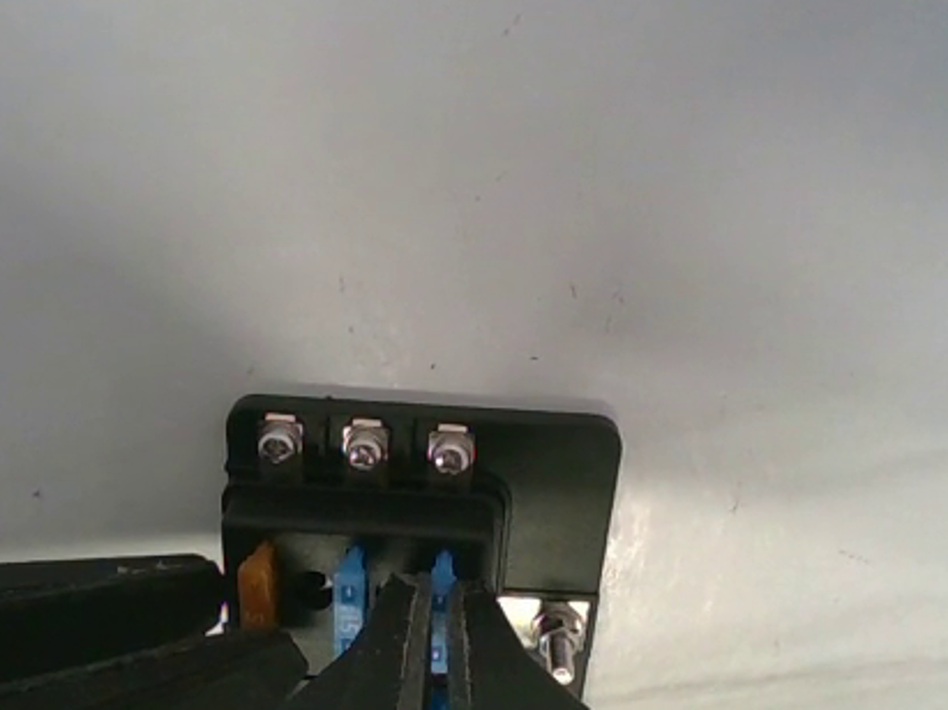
lateral gap to the blue fuse at (349, 586) - left: 12 mm
